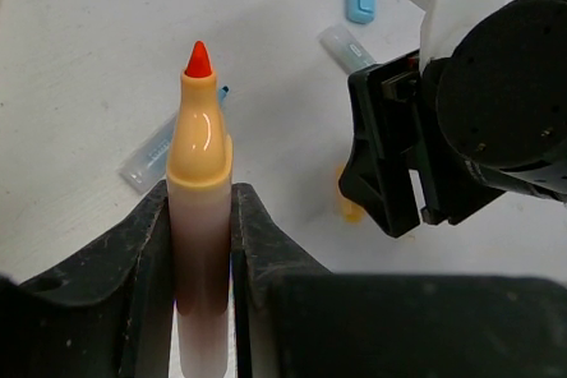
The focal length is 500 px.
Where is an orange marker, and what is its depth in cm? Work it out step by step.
Location: (201, 155)
Edges: (170, 215), (229, 217)
Apparent size = √((229 - 170)² + (217 - 215)²) = 59 px
Physical size ≈ 1.3 cm
Depth = focal length · physical size / apparent size = 500 · 1.3 / 59 = 11.0 cm
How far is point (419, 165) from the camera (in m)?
0.274
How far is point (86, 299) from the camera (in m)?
0.066
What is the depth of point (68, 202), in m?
0.335
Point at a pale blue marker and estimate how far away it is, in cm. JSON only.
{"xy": [144, 167], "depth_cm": 34.9}
